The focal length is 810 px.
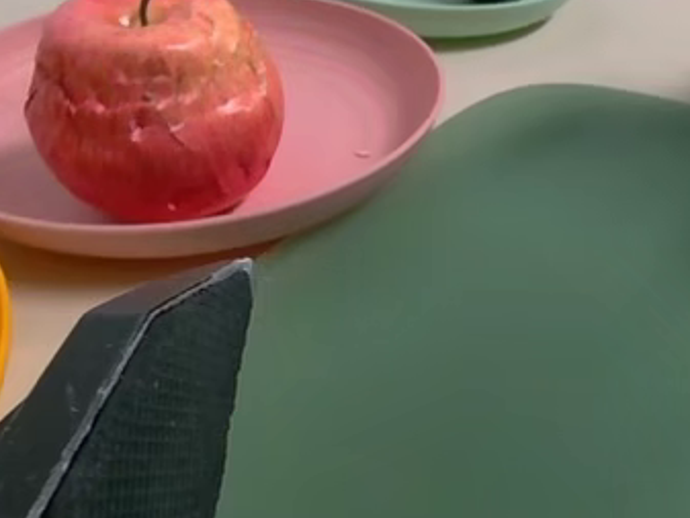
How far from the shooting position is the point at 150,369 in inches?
2.99

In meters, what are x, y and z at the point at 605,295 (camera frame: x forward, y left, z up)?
(0.246, -0.082, -0.012)

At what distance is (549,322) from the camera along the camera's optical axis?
238 mm

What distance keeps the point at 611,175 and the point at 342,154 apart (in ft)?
0.340

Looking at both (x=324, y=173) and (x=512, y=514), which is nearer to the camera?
(x=512, y=514)

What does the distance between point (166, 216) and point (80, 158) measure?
0.030 metres

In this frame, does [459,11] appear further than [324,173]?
Yes

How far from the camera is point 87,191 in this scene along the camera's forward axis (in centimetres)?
25.2

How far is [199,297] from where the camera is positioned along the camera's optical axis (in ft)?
0.291

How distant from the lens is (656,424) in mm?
205

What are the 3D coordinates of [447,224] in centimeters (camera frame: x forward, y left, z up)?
(28.0, -3.6, 1.2)

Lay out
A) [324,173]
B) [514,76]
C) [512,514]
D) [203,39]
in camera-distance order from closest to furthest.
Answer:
[512,514], [203,39], [324,173], [514,76]

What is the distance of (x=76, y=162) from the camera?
0.805 ft

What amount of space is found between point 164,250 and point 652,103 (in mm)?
227

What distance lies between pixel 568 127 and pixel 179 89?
0.171 m

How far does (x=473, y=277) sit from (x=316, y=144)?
95 mm

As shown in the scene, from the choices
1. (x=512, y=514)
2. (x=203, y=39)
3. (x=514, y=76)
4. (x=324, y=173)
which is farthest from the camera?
(x=514, y=76)

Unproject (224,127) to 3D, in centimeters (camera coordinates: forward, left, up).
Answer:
(24.7, 3.5, 3.9)

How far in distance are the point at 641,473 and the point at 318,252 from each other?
0.125 meters

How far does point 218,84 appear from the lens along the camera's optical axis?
0.792 ft

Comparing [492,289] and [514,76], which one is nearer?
[492,289]

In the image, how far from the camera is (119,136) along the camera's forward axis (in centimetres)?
23.9

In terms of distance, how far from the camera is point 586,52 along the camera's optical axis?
399 mm
